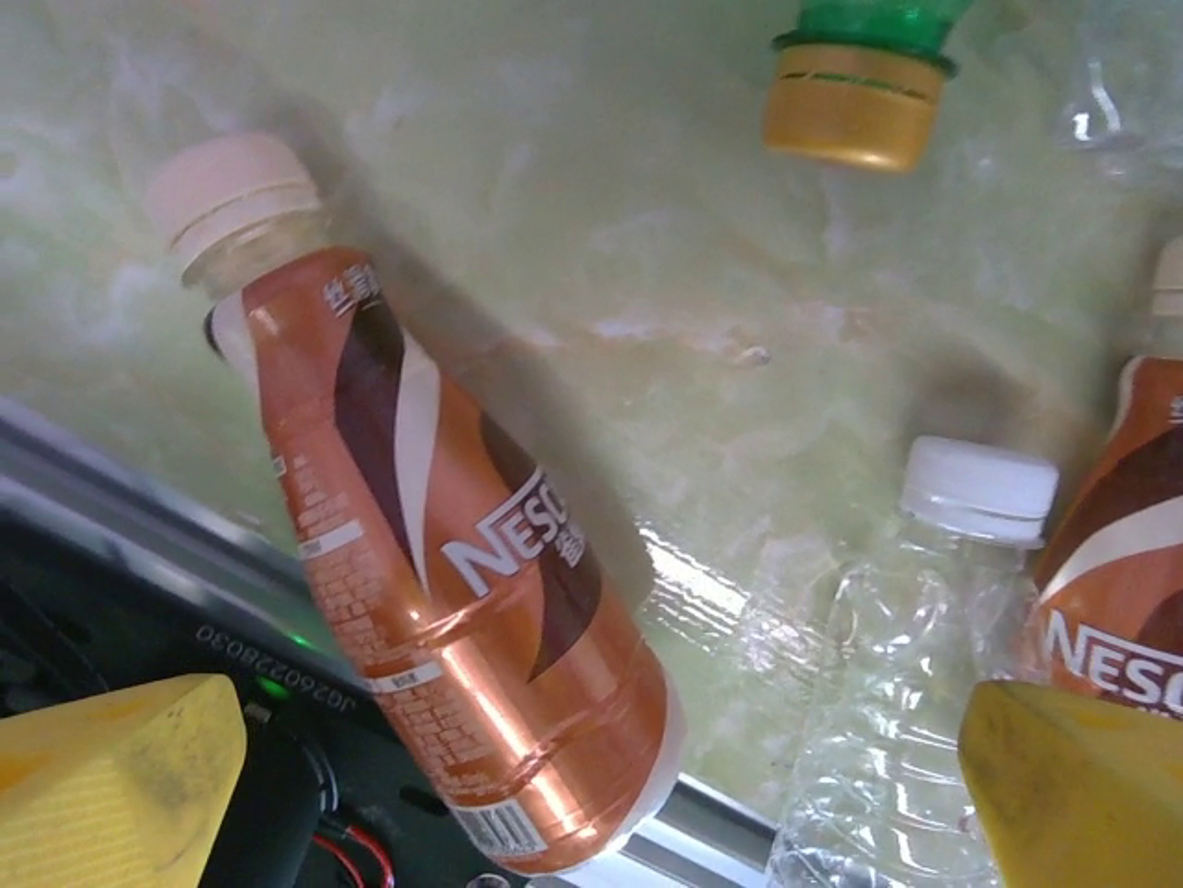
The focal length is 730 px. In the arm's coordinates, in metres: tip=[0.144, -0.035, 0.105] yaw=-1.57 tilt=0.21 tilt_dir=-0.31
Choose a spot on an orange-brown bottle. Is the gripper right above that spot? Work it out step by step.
Orange-brown bottle: at (453, 555)
Where the gripper would land: (578, 444)
Error right in the image ≈ -0.025 m
Error up in the image ≈ -0.006 m
Image right, in the arm's axes = (cos(yaw), sin(yaw)) = (cos(-1.57), sin(-1.57)) = (0.001, -1.000)
Image up, in the arm's axes = (-sin(yaw), cos(yaw)) = (1.000, 0.001)
Move = error right × image right + error up × image up = -0.025 × (0.001, -1.000) + (-0.006) × (1.000, 0.001) = (-0.006, 0.025) m
Goal = tip + move = (0.144, -0.035) + (-0.006, 0.025) = (0.138, -0.010) m
Distance to move = √((-0.006)² + 0.025²) = 0.026 m
Lined up (within 0.02 m)? 0.026 ≥ 0.02, so no
